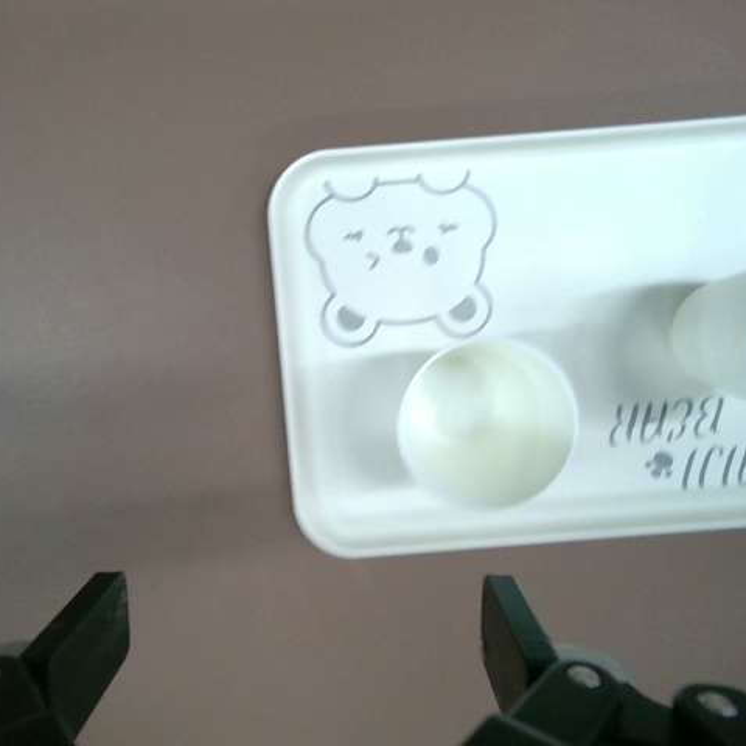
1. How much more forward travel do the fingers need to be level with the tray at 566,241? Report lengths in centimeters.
~17.6 cm.
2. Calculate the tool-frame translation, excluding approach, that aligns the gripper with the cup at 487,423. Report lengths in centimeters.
Right by 9.2 cm, up by 2.2 cm.
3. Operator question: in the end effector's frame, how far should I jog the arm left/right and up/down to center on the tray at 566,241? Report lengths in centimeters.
Right by 13.3 cm, up by 12.3 cm.
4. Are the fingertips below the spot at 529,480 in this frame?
Yes.
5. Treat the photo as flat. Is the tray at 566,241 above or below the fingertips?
Above.
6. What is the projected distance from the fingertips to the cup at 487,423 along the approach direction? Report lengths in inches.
~7.0 in.
